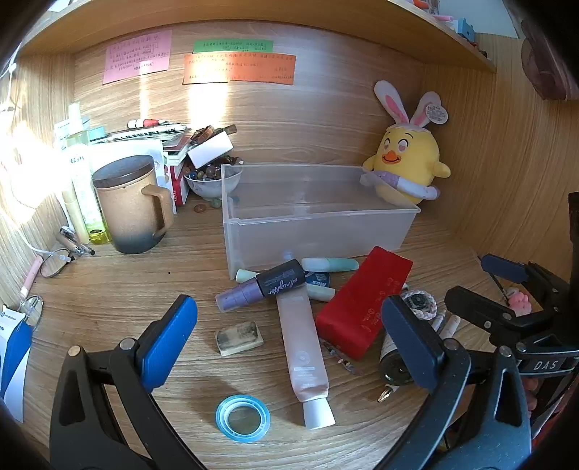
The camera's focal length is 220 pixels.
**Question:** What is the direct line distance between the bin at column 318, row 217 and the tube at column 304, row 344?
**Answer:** 0.124 metres

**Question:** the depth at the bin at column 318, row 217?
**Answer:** 0.226 metres

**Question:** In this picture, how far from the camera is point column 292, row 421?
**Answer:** 0.126 metres

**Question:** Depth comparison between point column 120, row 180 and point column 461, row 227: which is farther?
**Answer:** point column 461, row 227

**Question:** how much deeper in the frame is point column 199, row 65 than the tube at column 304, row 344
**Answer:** 0.123 metres

